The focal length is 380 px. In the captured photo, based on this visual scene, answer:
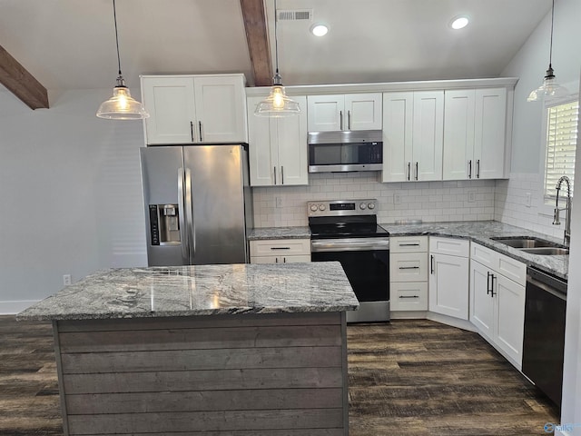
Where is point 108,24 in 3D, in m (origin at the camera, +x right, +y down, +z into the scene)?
(-1.61, -1.71, 3.36)

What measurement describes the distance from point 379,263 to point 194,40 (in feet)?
8.99

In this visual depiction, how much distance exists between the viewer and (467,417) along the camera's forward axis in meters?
2.32

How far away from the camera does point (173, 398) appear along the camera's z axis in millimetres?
1909

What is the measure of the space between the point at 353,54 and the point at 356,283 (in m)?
2.26

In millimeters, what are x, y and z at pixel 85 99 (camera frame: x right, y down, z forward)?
(-2248, -1301, 4172)

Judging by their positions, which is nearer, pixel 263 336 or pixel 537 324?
pixel 263 336

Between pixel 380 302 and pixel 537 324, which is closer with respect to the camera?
pixel 537 324

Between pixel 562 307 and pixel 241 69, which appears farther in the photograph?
pixel 241 69

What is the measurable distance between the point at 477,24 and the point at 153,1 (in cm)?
283

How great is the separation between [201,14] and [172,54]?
23.6 inches

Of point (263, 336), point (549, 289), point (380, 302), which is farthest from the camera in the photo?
point (380, 302)

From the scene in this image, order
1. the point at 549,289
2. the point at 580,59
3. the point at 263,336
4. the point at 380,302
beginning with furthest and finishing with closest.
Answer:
the point at 380,302
the point at 580,59
the point at 549,289
the point at 263,336

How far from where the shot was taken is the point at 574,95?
9.42 ft

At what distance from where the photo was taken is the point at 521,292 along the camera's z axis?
259cm

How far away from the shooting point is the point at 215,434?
6.31 ft

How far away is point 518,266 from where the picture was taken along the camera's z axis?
2.61 meters

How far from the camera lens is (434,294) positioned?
372 centimetres

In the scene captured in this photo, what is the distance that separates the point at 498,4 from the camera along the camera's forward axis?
3232 mm

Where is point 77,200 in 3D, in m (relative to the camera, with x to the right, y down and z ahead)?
(-2.43, -0.20, 4.33)

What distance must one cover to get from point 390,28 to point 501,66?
1345mm

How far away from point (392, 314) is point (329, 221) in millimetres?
1178

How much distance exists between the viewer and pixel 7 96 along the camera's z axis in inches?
164
